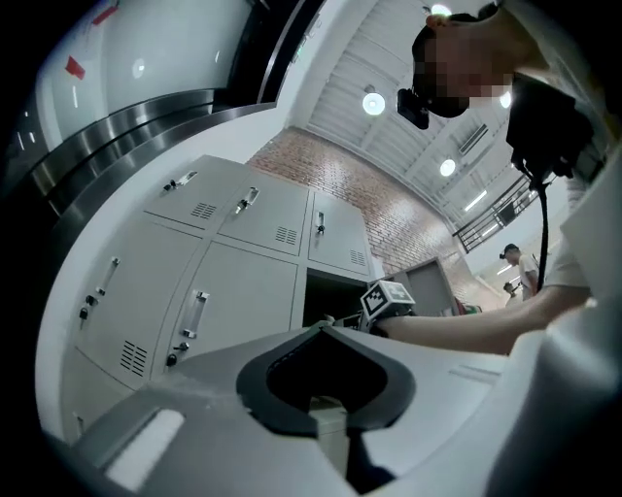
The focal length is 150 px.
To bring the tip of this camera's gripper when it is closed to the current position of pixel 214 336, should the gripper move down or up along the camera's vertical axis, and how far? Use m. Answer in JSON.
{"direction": "down", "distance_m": 0.131}

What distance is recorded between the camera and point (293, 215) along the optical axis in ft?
1.813

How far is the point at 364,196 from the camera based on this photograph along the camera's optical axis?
6.322ft

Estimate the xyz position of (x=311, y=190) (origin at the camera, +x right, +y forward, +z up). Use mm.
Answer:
(-7, 704, 300)

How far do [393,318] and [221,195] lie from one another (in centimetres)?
62.9

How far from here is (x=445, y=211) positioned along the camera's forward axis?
4.321 m

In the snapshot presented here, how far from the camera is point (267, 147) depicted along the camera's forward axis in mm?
1746

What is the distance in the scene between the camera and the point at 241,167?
1.975ft

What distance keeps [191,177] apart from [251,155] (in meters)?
1.270

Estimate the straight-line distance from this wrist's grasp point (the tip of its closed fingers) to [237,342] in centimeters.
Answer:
27.3

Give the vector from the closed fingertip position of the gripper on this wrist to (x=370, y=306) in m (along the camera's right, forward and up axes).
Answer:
(0.110, 0.169, -0.061)

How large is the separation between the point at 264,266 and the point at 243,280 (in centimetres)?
7.0

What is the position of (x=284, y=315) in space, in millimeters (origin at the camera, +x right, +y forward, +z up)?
(-71, 342, -163)

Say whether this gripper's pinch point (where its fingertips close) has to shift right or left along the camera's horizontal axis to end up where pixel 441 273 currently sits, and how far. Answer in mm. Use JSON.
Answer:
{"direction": "right", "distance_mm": 357}

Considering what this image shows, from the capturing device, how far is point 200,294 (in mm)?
286

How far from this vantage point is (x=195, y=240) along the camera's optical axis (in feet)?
1.136

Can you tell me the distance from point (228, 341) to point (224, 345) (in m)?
0.012

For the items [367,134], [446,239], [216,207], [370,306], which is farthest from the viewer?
[367,134]

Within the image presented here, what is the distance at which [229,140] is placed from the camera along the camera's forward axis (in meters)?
0.822

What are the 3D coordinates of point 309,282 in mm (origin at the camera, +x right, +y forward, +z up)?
(-12, 504, -114)

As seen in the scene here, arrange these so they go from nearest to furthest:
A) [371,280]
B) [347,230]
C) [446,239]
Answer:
[371,280], [347,230], [446,239]

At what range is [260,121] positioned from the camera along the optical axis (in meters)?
1.233

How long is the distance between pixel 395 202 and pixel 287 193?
2452mm

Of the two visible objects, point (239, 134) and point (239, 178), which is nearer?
point (239, 178)

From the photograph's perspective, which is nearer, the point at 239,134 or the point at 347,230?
the point at 347,230

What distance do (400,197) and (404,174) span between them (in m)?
1.939
